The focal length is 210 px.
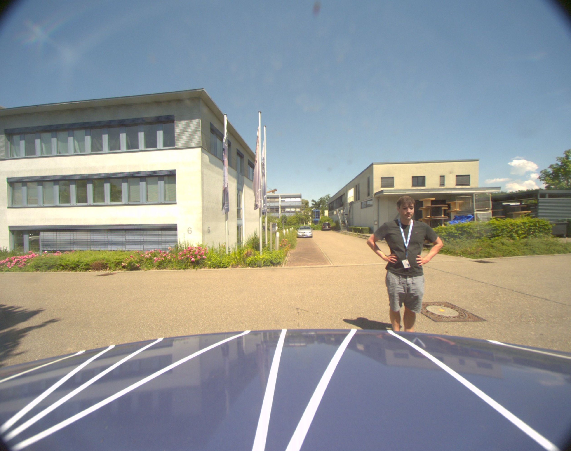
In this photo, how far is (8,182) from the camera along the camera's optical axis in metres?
13.7

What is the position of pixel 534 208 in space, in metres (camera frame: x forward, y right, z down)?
(15.88, 19.18, -1.28)

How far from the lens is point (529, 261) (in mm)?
7804

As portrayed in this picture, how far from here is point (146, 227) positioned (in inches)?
488

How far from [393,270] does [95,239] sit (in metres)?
17.0

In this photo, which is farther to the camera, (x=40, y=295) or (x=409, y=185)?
(x=409, y=185)

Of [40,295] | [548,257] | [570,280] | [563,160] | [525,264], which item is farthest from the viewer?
[563,160]

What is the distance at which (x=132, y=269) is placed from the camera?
821 centimetres

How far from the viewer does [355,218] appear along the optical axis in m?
35.7

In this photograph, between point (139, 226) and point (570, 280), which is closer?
point (570, 280)

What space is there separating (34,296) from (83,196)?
39.7 ft

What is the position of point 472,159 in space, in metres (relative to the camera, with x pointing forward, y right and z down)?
(25.28, 22.92, -8.09)

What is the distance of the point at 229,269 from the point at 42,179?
50.0 feet

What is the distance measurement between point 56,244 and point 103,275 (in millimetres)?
9381

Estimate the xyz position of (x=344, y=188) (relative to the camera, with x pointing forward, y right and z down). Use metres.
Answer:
(44.55, 12.87, -8.05)

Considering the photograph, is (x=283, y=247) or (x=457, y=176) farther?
(x=457, y=176)

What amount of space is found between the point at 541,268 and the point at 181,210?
51.0 ft

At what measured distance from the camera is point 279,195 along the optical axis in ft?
197

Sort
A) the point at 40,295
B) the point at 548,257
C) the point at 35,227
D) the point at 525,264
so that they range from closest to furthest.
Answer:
the point at 40,295 < the point at 525,264 < the point at 548,257 < the point at 35,227

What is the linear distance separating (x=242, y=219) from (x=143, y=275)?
38.7 ft

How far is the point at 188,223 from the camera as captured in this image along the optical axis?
475 inches

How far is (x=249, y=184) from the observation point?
2086 cm

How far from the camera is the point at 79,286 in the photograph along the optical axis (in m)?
6.78
